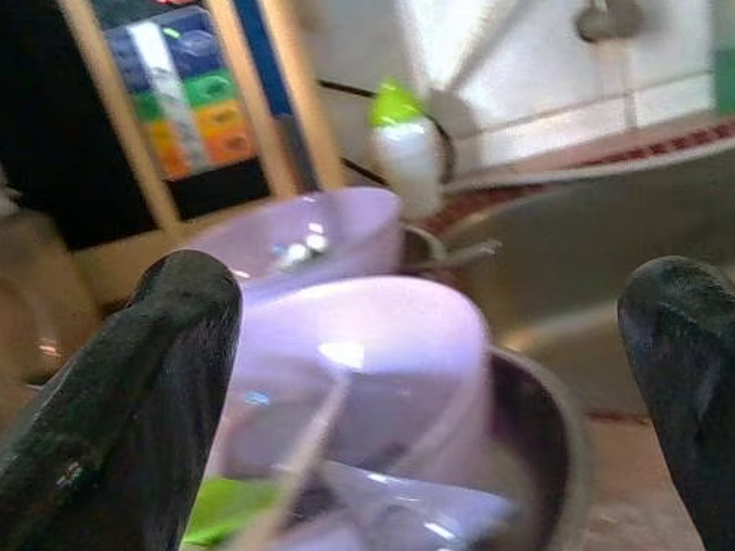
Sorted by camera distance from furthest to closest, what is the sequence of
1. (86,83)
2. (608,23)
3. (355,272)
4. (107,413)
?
1. (608,23)
2. (86,83)
3. (355,272)
4. (107,413)

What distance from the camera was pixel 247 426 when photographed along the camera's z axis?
0.234 m

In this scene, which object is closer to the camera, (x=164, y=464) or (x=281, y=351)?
(x=164, y=464)

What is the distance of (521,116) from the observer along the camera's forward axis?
57.2 cm

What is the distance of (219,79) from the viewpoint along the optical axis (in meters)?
0.393

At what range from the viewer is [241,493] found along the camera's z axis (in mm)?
139

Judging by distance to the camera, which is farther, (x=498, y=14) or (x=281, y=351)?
(x=498, y=14)

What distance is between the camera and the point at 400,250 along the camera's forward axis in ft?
1.121

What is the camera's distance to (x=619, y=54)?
55.4 centimetres

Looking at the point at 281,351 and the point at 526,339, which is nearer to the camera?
the point at 281,351

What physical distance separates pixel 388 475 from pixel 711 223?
19.25 inches

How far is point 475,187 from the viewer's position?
52.4 cm

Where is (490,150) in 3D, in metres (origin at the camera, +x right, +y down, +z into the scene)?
(0.121, -0.123, 0.583)

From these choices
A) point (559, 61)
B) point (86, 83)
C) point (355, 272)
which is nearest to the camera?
point (355, 272)

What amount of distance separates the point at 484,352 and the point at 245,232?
0.810 ft

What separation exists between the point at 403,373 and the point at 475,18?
0.417 meters

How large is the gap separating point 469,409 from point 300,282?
13.1cm

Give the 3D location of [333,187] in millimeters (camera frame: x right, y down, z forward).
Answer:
(-25, -64, 434)

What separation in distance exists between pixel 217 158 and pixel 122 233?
0.089m

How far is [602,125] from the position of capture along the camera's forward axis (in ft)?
1.898

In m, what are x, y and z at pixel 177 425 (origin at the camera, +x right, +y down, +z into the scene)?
(-0.024, 0.019, 0.076)

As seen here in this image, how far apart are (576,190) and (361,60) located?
228 mm

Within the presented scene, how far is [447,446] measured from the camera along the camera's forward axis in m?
0.156
